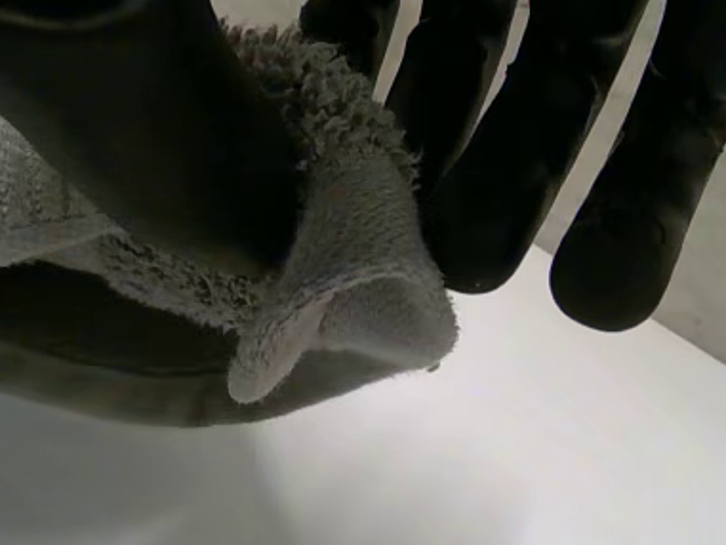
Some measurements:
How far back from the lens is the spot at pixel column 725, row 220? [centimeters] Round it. ~61 centimeters
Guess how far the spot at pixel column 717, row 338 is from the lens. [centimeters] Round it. ~63 centimeters
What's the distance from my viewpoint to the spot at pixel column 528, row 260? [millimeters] ~615 millimeters
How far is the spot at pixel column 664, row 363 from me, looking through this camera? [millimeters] ~544 millimeters
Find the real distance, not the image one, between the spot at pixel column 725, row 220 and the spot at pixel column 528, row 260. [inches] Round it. ~6 inches
